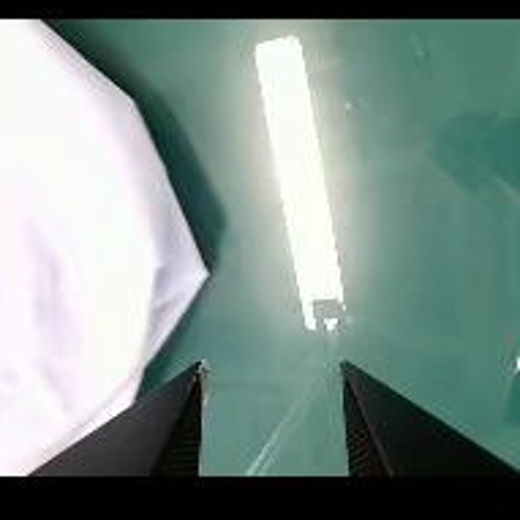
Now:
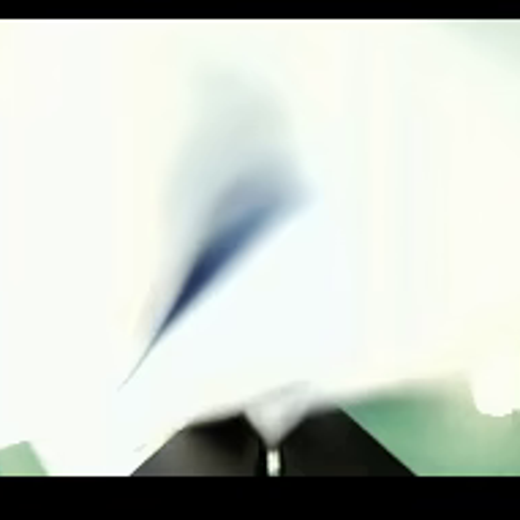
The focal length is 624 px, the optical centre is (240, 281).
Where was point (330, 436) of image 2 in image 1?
on the gripper
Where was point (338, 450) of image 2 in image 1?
on the gripper
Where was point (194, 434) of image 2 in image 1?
on the gripper
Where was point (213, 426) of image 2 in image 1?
on the gripper
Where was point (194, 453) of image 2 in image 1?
on the gripper
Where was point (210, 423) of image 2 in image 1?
on the gripper
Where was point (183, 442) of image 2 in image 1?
on the gripper
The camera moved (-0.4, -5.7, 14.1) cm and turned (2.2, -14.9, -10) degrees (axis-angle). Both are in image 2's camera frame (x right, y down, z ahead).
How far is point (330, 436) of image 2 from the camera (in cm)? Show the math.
Match in image 1: it moves with the camera, so can't triangulate
Estimated depth ≈ 11.8 cm
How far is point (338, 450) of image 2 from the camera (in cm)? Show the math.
Match in image 1: it moves with the camera, so can't triangulate
Estimated depth ≈ 11.2 cm
